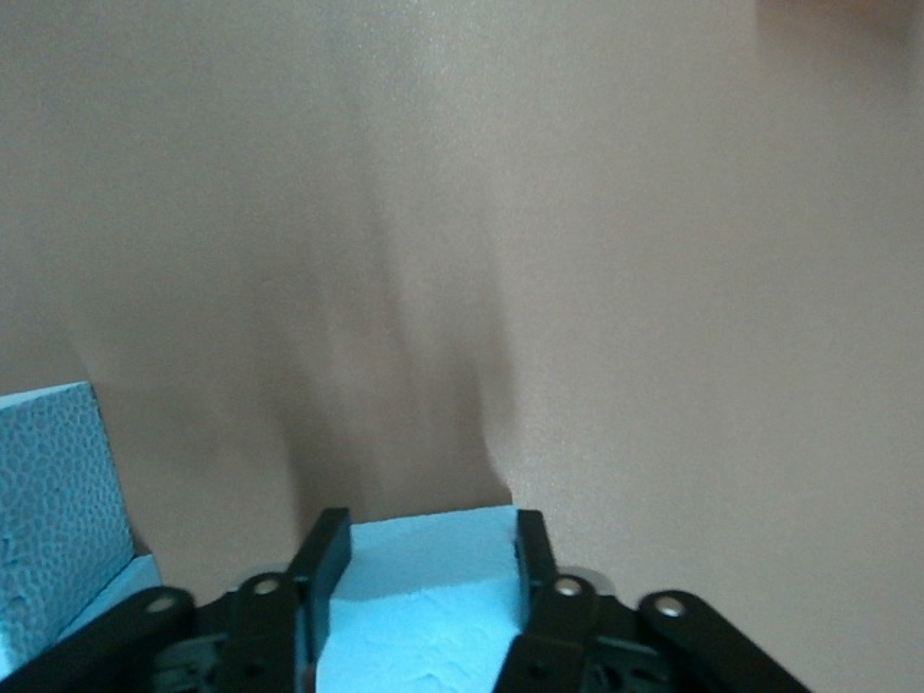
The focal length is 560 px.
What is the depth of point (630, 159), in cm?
18.8
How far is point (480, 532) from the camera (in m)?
0.162
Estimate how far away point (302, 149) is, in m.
0.174
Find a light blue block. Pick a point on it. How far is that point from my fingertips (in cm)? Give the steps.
Where the fingertips would meet: at (431, 564), depth ~ 16.4 cm
Light blue block: at (65, 537), depth ~ 14.9 cm
Ahead = object depth - fingertip depth = 14.9 - 16.4 = -1.5 cm
Right of the fingertips ~ -9.7 cm
Down from the fingertips ~ -1.2 cm
Distance = sqrt(ahead**2 + right**2 + down**2) = sqrt((-1.5)**2 + (-9.7)**2 + (-1.2)**2) = 9.9 cm
